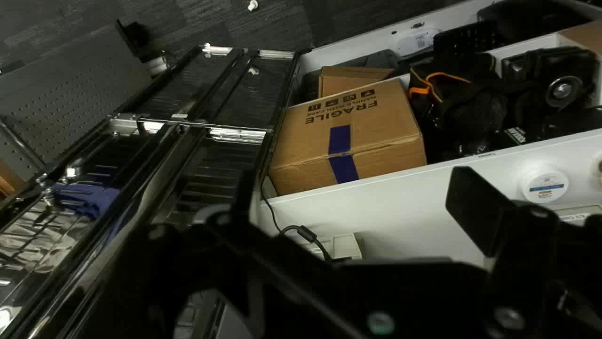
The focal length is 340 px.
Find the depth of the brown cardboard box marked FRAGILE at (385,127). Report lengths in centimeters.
75.1 cm
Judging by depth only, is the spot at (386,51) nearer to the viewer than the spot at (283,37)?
Yes
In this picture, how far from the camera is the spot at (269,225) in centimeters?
69.5 cm
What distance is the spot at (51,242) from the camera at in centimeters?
53.1 cm
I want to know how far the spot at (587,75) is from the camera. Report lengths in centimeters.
73.1 cm
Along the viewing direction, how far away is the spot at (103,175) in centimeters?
67.6 cm
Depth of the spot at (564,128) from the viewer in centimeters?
70.8 cm
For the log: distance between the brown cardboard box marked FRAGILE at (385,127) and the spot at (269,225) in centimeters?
32.6 cm
